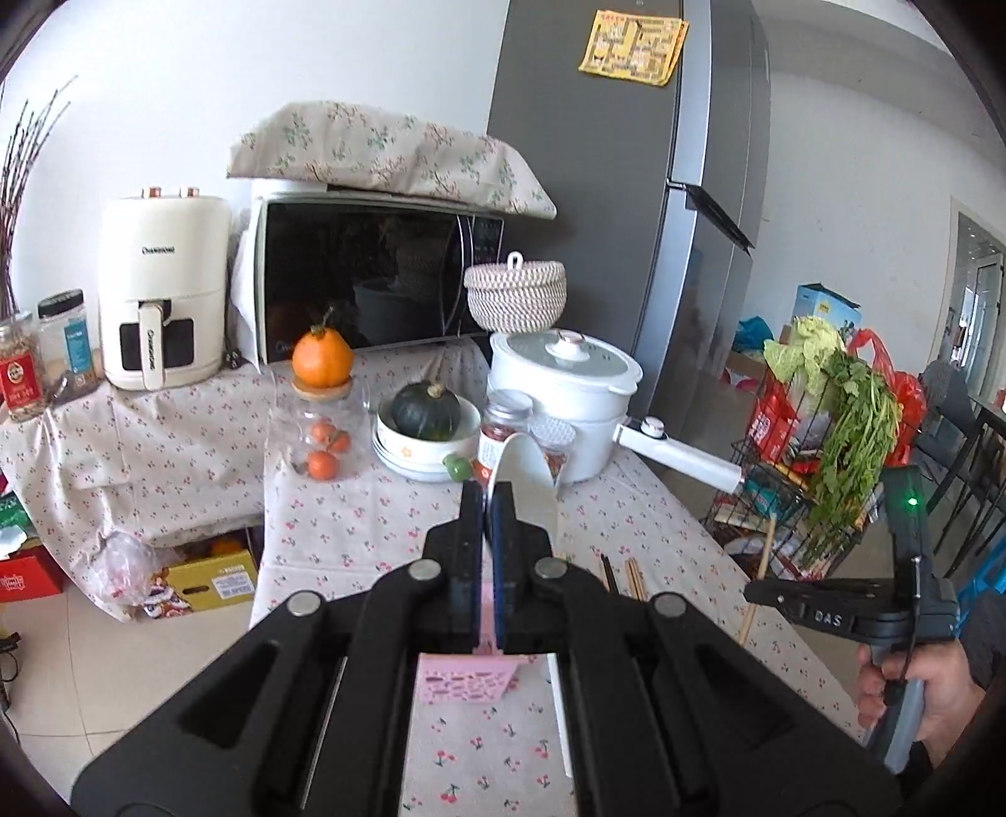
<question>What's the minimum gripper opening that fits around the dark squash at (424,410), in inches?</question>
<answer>3.8 inches wide.</answer>
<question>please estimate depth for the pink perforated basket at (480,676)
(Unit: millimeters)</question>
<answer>Looks like 228 millimeters.</answer>
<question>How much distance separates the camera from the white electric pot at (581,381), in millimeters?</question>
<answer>Its depth is about 476 millimeters.</answer>
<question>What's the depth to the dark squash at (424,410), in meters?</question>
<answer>Somewhere near 0.516 meters.</answer>
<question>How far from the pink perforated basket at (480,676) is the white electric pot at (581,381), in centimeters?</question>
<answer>Close to 35.6 centimeters.</answer>
